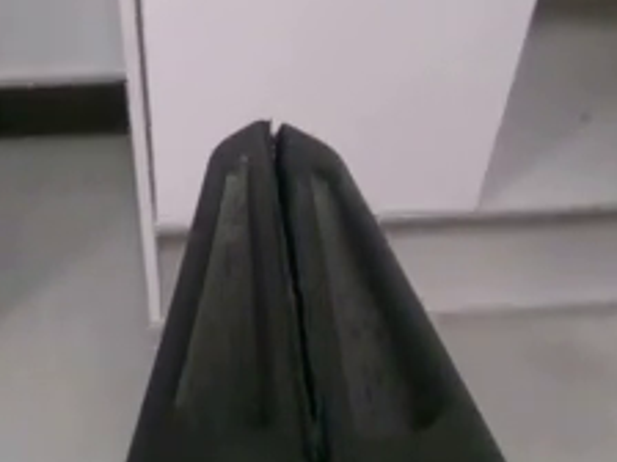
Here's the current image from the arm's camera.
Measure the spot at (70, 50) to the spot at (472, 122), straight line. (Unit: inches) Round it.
Looks like 18 inches.

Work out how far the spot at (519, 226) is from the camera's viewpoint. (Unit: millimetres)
That's 922 millimetres.

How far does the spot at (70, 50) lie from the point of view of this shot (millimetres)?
About 943 millimetres from the camera.

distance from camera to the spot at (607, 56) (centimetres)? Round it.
91 centimetres or so.

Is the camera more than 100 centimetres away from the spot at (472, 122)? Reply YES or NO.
NO

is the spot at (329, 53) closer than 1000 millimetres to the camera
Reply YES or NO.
YES

